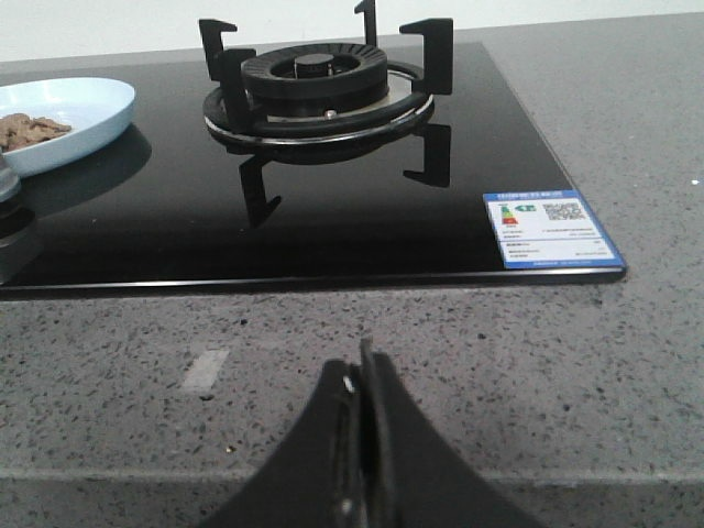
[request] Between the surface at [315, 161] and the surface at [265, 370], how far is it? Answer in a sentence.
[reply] The surface at [265, 370] and the surface at [315, 161] sit about 0.172m from each other.
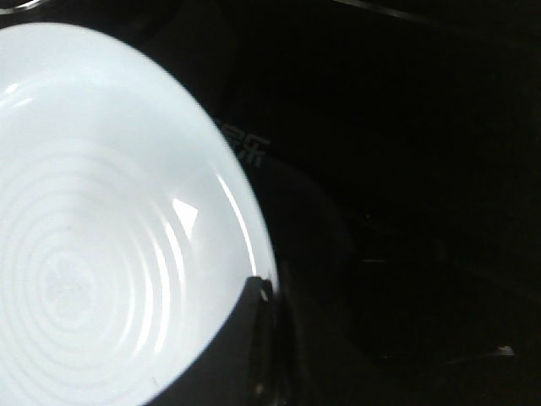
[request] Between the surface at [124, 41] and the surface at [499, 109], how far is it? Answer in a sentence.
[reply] The surface at [499, 109] and the surface at [124, 41] sit about 0.205m from each other.
